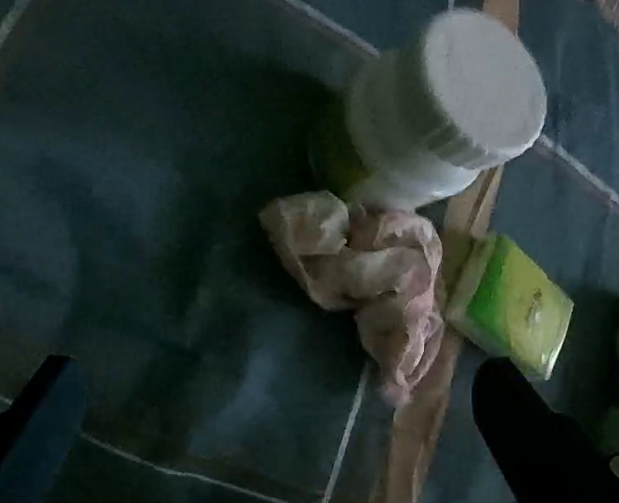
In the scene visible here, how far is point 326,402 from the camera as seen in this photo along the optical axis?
0.205 meters

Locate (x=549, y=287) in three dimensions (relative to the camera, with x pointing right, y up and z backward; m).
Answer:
(0.117, -0.018, -0.227)

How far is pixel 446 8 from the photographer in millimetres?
251

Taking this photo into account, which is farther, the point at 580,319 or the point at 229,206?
the point at 580,319

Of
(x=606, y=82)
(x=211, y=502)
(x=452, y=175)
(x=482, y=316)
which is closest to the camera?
(x=452, y=175)

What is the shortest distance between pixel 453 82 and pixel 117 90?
0.425 ft

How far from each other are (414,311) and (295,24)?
0.139m

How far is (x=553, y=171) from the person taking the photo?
258 millimetres

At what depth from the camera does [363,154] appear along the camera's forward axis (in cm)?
17.0

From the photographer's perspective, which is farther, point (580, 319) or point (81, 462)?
point (580, 319)

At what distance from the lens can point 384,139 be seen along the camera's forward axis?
15.8 centimetres

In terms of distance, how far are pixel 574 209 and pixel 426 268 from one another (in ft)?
0.434

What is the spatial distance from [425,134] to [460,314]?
0.097 m

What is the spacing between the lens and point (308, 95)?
0.217 metres

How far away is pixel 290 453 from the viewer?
0.648 ft

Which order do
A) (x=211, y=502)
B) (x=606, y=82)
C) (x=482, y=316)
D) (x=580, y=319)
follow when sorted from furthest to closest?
(x=606, y=82), (x=580, y=319), (x=482, y=316), (x=211, y=502)

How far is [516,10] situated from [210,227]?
22.8cm

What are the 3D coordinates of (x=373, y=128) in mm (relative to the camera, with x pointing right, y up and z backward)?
(21, 40, -160)

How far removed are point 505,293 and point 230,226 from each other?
0.122m

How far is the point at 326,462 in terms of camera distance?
0.663 ft

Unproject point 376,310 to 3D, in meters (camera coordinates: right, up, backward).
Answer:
(0.025, -0.022, -0.188)

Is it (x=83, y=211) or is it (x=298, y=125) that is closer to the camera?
(x=83, y=211)

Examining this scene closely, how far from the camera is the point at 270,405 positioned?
19.7 centimetres
